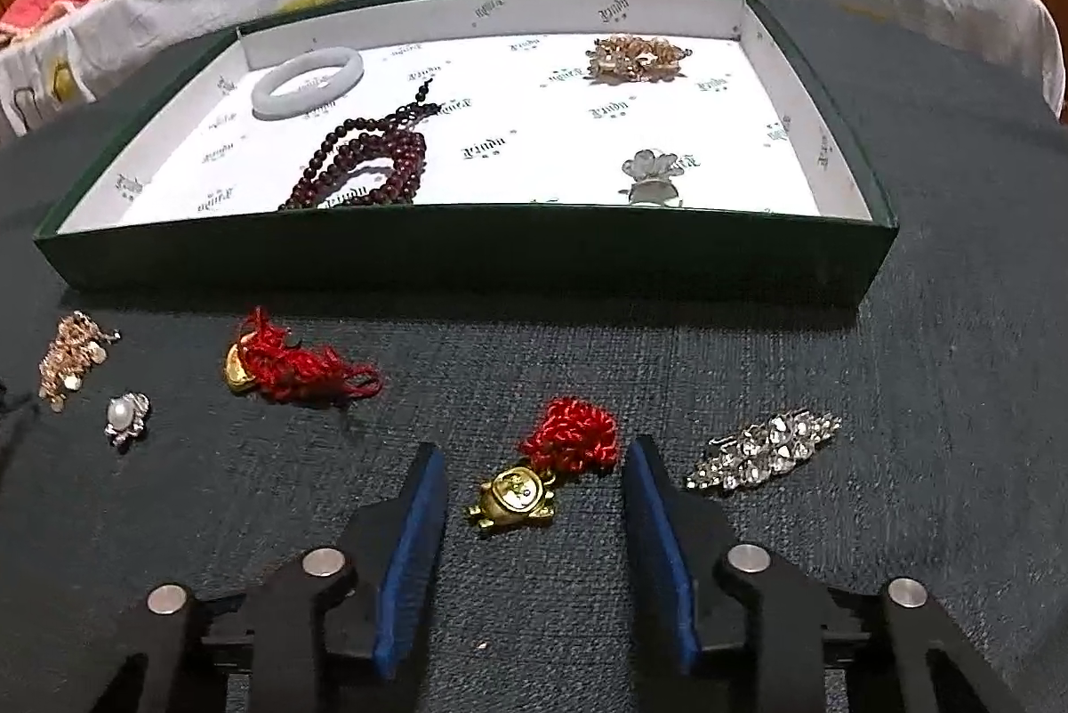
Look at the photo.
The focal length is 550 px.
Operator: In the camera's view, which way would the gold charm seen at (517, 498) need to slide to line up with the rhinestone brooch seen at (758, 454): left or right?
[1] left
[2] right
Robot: 2
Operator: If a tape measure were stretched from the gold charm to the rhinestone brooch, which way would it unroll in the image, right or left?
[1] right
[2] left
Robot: 1
